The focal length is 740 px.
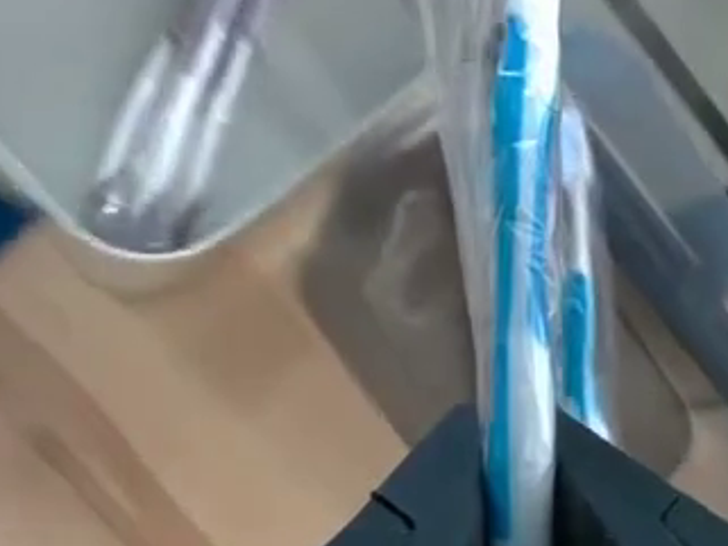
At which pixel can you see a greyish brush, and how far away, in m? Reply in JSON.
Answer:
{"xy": [184, 96], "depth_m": 0.270}

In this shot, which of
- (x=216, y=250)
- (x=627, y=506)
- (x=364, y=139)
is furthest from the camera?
(x=364, y=139)

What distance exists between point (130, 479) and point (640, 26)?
1.674 meters

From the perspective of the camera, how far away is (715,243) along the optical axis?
32.3cm

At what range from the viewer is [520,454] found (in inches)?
3.03

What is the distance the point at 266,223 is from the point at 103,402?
0.088 metres

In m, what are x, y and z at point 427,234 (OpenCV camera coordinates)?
(0.027, -0.016, 0.313)

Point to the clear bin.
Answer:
[681, 345]

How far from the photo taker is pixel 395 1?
1.092ft

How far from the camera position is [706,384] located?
1.098 feet

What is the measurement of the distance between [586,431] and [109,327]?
0.692 ft

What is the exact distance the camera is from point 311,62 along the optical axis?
31.5cm

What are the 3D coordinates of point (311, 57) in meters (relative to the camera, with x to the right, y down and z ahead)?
(-0.020, -0.089, 0.315)

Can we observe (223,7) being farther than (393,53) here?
No

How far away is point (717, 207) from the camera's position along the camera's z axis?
0.327 metres

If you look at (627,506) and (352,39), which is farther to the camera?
(352,39)

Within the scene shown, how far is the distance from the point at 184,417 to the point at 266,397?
0.096ft

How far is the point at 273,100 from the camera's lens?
0.304 m

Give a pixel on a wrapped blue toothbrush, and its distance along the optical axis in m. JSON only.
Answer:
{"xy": [515, 211], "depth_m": 0.082}

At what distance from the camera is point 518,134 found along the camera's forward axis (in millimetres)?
83
